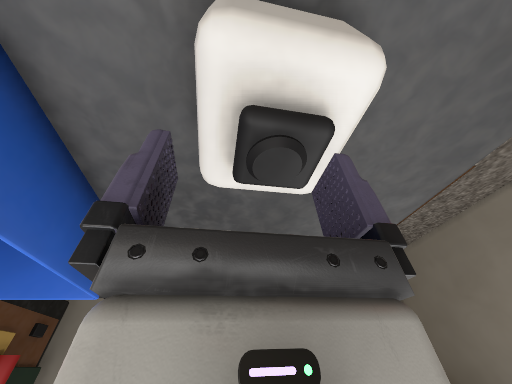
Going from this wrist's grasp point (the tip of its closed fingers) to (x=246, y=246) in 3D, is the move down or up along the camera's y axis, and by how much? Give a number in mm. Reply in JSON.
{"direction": "down", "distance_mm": 34}

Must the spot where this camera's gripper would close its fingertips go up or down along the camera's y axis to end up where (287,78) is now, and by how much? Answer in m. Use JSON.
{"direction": "up", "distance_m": 0.080}

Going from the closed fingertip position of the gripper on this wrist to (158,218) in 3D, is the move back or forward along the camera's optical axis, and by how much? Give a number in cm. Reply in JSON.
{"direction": "back", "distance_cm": 3.0}

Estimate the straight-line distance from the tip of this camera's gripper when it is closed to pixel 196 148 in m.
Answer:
0.281

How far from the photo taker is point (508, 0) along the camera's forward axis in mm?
240

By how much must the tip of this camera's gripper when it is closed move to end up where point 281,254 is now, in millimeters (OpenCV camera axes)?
(11, 37, -65)

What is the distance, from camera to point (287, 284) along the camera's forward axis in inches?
2.35

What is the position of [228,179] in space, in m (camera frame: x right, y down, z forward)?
(-0.036, -0.016, 0.263)

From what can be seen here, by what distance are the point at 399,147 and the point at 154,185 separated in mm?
459

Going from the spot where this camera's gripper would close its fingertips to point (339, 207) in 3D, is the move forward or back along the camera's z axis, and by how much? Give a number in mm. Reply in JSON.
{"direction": "back", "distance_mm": 18}

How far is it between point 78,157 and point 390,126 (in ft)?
1.906

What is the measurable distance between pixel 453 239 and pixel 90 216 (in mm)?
2915

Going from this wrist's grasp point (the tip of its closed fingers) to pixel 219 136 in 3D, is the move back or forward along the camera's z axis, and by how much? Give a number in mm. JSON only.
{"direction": "forward", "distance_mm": 84}

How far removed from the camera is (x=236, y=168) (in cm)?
21.3

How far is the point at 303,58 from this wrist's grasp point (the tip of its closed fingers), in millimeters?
107

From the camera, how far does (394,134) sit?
376mm

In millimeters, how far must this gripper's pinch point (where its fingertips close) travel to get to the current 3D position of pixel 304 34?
121

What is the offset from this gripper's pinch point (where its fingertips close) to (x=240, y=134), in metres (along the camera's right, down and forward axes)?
(-0.012, -0.036, 0.053)

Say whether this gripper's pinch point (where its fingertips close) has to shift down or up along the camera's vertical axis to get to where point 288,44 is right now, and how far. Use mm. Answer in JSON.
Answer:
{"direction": "up", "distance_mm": 100}

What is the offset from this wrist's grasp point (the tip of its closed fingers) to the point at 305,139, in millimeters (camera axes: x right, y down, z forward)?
(47, -31, 55)
